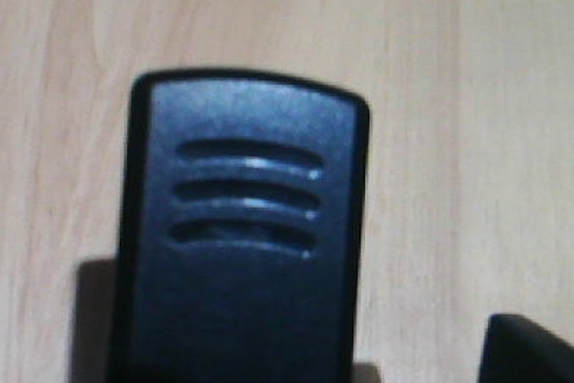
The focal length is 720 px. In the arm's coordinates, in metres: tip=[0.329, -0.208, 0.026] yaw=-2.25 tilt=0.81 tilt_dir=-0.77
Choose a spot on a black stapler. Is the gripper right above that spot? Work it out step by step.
Black stapler: at (240, 307)
Where the gripper would land: (228, 370)
Offset right in the picture ~ -0.004 m
Offset up in the picture ~ 0.000 m
Picture right, in the arm's axes = (cos(yaw), sin(yaw)) = (cos(-2.25), sin(-2.25)) = (-0.628, -0.778)
Picture up, in the arm's axes = (-sin(yaw), cos(yaw)) = (0.778, -0.628)
Move = offset right * picture right + offset up * picture up = -0.004 * (-0.628, -0.778) + 0.000 * (0.778, -0.628) = (0.003, 0.003) m
Target = tip + move = (0.329, -0.208) + (0.003, 0.003) = (0.332, -0.205) m
Length of the move = sqrt(0.003**2 + 0.003**2) = 0.004 m
Lined up (within 0.02 m)? 0.004 < 0.02, so yes
